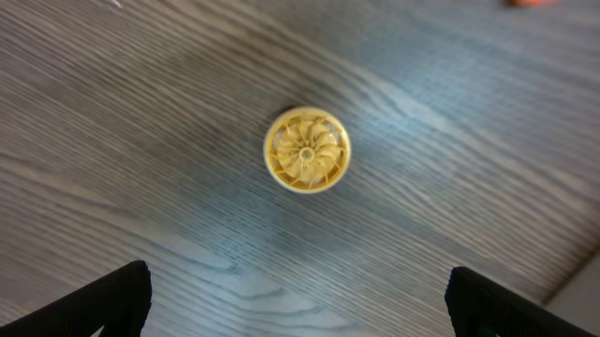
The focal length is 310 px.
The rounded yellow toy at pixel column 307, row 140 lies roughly 96 mm from the fingertips.
